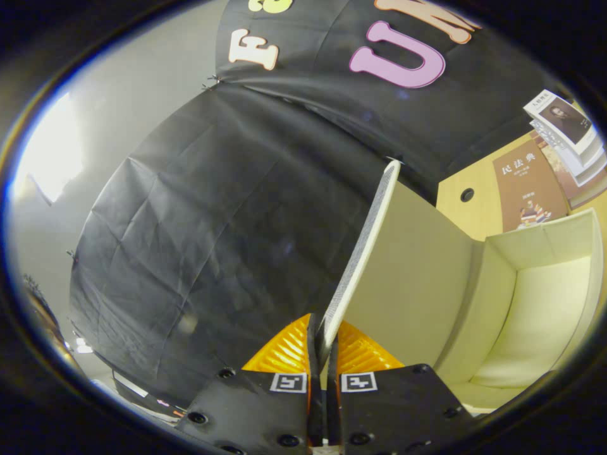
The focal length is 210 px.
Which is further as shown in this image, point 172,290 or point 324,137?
point 324,137

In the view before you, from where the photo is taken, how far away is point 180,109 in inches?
35.34

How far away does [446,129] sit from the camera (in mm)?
567

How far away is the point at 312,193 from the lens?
83.7 cm

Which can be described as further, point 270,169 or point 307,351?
point 270,169

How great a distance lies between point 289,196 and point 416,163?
1.933 feet

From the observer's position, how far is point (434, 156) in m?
0.710

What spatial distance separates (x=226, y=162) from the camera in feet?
2.756

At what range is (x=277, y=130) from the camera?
0.893 m

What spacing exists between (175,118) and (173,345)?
52.80 inches

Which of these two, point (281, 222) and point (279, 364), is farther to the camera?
point (281, 222)

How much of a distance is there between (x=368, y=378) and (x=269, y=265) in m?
0.714

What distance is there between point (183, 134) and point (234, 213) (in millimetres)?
631

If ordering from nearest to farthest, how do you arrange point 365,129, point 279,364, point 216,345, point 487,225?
1. point 279,364
2. point 487,225
3. point 216,345
4. point 365,129

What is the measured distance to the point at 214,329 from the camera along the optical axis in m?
0.653

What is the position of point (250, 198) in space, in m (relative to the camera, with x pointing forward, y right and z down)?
(0.809, -0.216, -0.136)

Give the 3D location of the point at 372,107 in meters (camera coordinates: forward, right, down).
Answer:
(0.706, 0.276, -0.591)

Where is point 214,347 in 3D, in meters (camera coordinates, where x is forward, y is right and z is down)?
(0.629, -0.365, 0.528)

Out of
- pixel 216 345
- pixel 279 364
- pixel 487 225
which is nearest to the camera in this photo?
pixel 279 364

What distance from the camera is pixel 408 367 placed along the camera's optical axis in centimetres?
5.7

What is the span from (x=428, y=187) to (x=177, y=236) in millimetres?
1134

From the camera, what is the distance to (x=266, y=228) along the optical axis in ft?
2.571

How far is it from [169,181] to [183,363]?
0.920 metres
